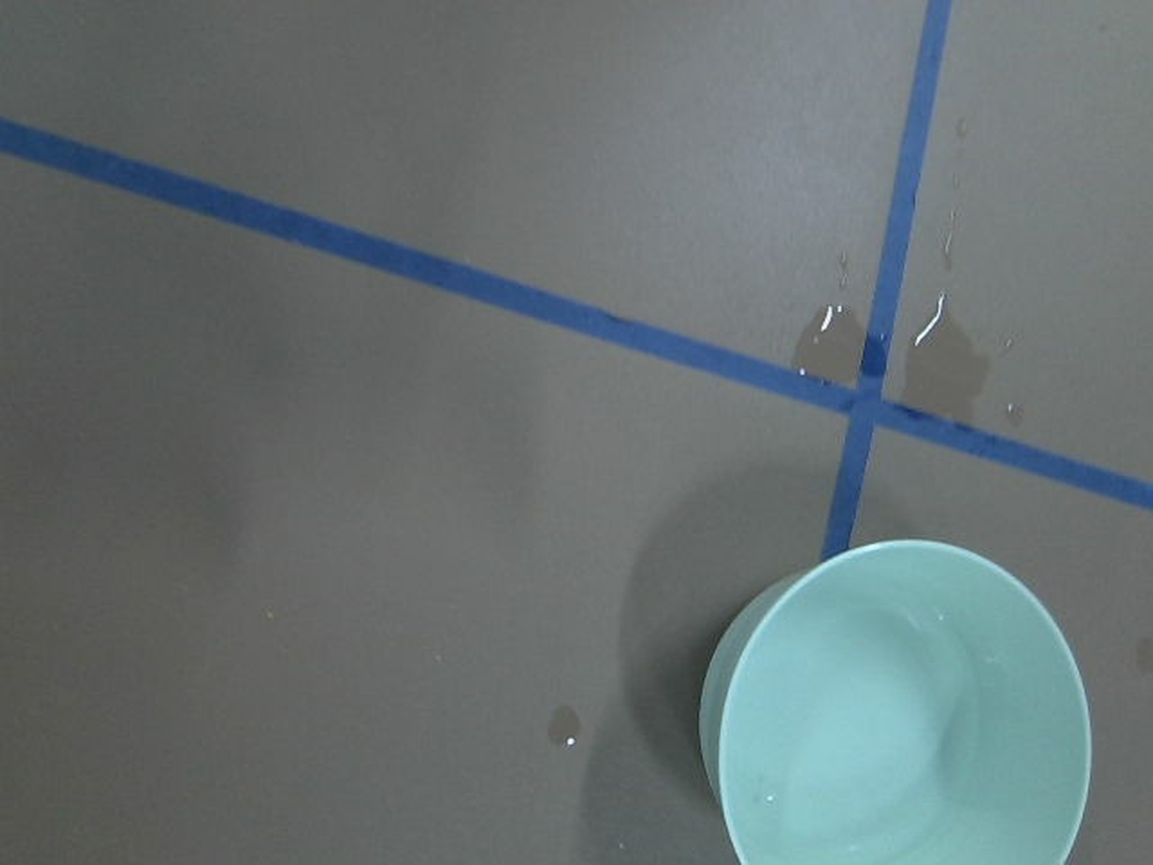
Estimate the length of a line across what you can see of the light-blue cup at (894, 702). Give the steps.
Real size ≈ 11.7 cm
Edges: (701, 702), (1085, 702)
Size in the image = 1085 - 701 = 384 px
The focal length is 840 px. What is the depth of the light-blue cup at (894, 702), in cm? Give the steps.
Depth = focal length * real size / size in the image = 840 * 11.7 / 384 = 25.6 cm
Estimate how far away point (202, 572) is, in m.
0.248
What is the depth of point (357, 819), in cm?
25.0
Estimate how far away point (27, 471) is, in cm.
24.1
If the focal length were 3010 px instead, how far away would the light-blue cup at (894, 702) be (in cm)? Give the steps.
Depth = focal length * real size / size in the image = 3010 * 11.7 / 384 = 91.7 cm
